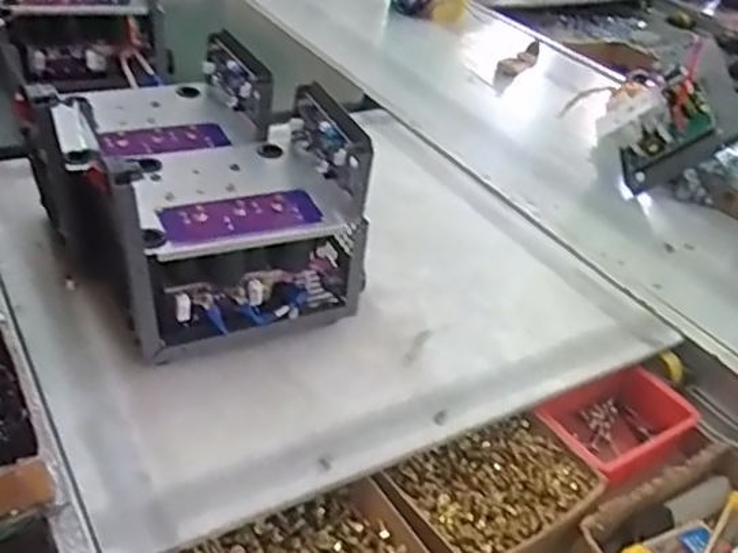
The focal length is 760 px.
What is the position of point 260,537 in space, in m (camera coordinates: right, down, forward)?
(-0.086, 0.207, 0.601)

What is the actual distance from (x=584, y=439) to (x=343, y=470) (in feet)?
0.921

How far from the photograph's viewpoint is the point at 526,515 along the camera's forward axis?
2.060 ft

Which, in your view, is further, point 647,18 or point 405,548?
point 647,18

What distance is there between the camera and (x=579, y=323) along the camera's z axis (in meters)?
0.792

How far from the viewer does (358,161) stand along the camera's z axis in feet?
2.116

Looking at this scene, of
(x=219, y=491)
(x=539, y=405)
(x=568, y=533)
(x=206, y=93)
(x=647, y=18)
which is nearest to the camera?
(x=219, y=491)

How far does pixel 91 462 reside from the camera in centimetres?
58.2

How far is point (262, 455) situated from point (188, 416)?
0.079 meters

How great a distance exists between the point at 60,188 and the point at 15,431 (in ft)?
0.922

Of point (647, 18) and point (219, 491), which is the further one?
point (647, 18)

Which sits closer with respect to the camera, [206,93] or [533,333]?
[533,333]

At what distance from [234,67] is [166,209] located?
8.75 inches

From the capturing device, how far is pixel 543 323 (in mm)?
788

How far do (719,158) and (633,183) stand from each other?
11.3cm

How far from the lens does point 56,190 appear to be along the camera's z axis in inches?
29.32

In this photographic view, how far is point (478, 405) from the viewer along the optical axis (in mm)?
684

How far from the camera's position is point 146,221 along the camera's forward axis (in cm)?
62.5

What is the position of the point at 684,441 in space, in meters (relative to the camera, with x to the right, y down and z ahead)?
(0.300, 0.157, 0.720)

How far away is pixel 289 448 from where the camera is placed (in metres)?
0.608

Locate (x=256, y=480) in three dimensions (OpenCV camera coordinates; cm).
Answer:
(-8.6, 15.6, 58.0)

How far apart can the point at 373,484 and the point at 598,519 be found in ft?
0.618

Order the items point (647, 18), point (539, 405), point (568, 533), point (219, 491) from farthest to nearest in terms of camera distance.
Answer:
point (647, 18) > point (539, 405) > point (568, 533) > point (219, 491)
